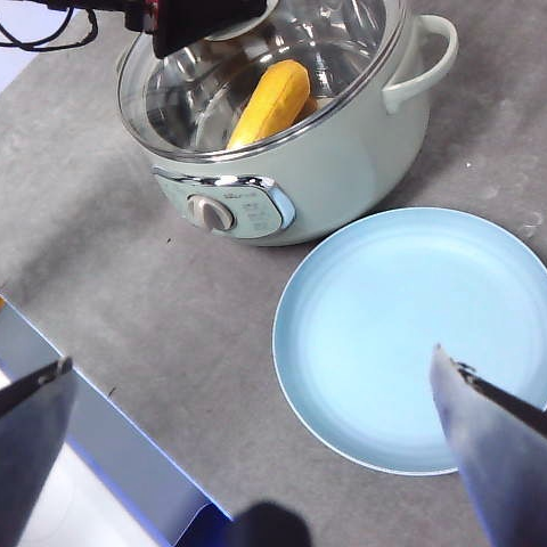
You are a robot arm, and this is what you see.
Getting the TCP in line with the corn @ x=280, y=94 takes 2.0 cm to the right and 5.5 cm up.
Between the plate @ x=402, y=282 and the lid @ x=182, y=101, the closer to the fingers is the plate.
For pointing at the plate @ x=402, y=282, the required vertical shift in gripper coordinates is down.
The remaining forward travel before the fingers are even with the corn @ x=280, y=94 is 35.5 cm.
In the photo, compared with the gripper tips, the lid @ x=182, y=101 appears higher.
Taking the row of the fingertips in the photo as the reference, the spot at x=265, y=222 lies above it.
